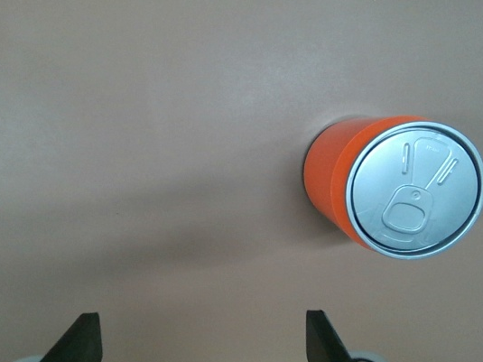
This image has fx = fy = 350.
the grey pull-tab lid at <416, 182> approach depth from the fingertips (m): 0.247
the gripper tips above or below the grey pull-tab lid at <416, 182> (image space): below
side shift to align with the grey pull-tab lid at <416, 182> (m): right: 0.235
